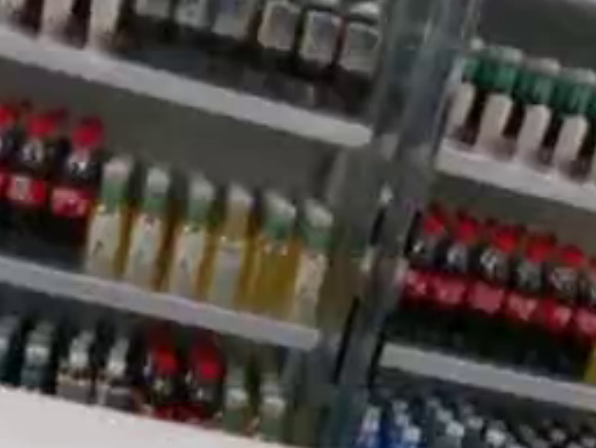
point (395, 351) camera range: 134 cm
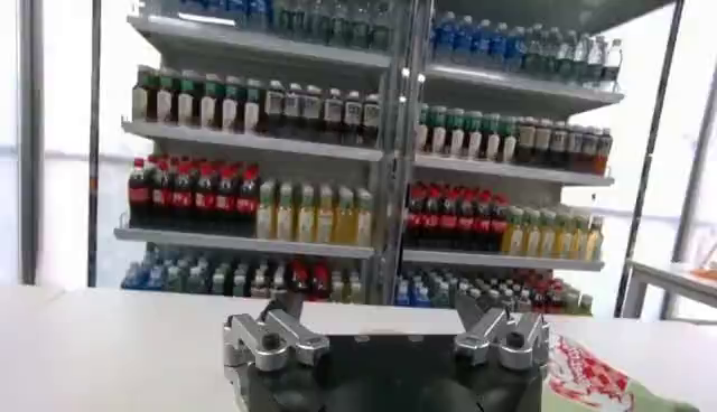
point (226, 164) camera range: 148 cm
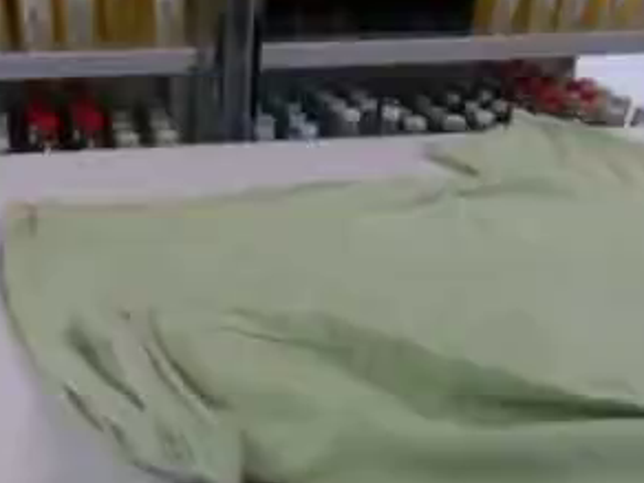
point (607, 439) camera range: 28 cm
